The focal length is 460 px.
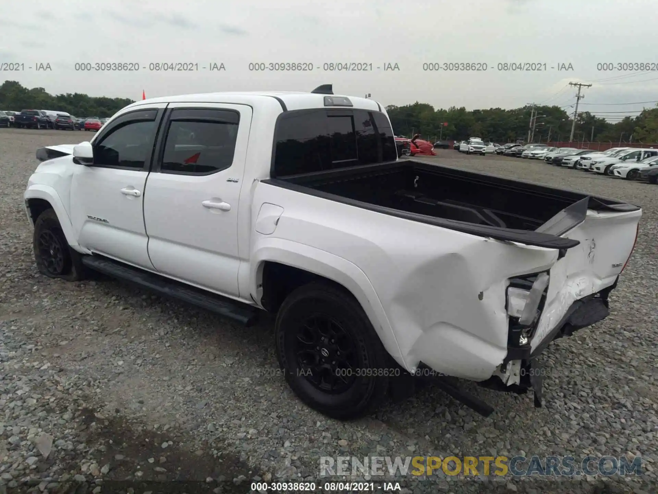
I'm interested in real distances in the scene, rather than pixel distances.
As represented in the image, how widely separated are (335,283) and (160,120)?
2150 millimetres

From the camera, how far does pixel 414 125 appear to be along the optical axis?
67.2 m

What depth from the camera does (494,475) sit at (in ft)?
8.50

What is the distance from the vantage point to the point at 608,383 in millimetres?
3477

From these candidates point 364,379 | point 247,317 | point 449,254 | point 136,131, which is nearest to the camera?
point 449,254

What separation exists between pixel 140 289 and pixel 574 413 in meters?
3.81

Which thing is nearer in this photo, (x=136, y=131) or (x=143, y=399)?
(x=143, y=399)

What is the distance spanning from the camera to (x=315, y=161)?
3.53 metres

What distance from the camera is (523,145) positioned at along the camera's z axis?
6016 cm

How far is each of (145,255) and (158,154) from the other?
0.85m

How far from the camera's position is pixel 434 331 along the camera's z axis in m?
2.40

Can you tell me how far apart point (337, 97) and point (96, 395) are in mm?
2850

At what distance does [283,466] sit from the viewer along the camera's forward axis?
2580mm

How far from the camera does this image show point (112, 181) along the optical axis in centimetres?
404

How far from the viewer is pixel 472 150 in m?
43.8

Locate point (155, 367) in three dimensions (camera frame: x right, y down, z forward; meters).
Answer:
(-1.33, 0.92, 3.51)

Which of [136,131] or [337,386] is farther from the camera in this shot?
[136,131]

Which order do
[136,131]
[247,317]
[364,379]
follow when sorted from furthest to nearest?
[136,131] → [247,317] → [364,379]

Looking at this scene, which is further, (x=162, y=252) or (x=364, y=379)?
(x=162, y=252)

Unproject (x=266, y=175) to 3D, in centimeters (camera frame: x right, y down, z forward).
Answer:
(-42, -49, 314)

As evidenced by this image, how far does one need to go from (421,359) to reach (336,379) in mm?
675

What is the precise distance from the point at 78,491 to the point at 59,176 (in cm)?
331

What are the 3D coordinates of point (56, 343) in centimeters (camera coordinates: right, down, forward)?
(-223, 79, 377)
